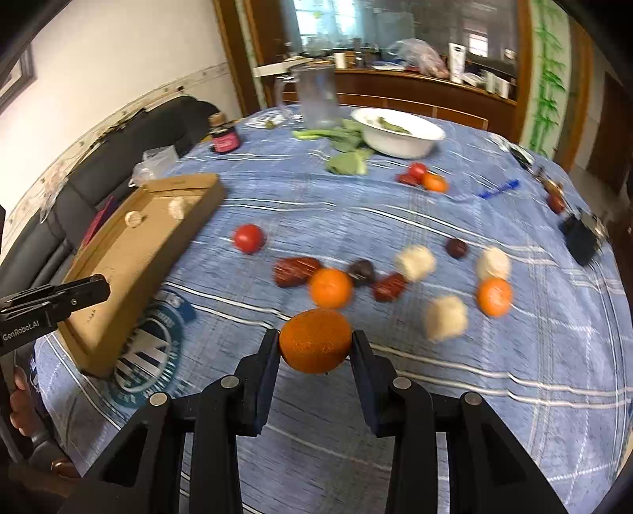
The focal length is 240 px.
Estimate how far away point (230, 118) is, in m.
1.33
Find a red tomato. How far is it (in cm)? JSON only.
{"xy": [249, 240], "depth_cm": 23.8}
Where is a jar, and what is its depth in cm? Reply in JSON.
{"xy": [222, 131], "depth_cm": 40.7}
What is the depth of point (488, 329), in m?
0.17
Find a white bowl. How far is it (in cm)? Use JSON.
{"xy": [414, 145], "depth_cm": 29.8}
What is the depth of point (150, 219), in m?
0.33
